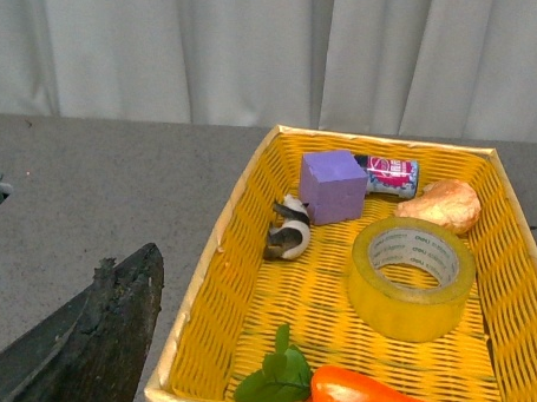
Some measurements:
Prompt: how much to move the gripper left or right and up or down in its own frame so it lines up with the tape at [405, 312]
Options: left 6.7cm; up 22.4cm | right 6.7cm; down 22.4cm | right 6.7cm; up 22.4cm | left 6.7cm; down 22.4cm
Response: right 6.7cm; down 22.4cm

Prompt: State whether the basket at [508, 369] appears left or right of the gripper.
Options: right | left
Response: right

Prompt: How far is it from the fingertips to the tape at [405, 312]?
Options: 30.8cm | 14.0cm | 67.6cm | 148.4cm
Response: 30.8cm

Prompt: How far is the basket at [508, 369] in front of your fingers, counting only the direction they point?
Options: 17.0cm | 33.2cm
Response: 17.0cm

